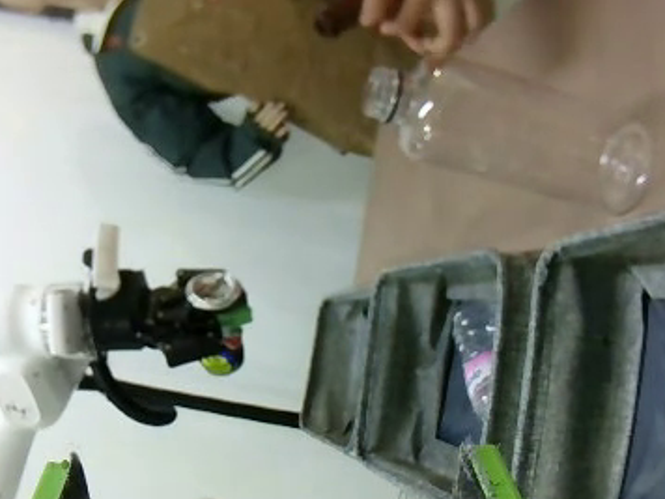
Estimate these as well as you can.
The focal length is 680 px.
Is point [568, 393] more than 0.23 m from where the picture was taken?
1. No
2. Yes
2.
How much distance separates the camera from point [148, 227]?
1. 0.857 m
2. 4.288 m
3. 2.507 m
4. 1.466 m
4.
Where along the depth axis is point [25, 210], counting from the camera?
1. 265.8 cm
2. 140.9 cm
2.
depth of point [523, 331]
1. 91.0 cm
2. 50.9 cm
2.
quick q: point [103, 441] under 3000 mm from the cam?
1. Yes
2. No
1.
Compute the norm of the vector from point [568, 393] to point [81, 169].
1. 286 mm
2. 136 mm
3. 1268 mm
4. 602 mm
3.
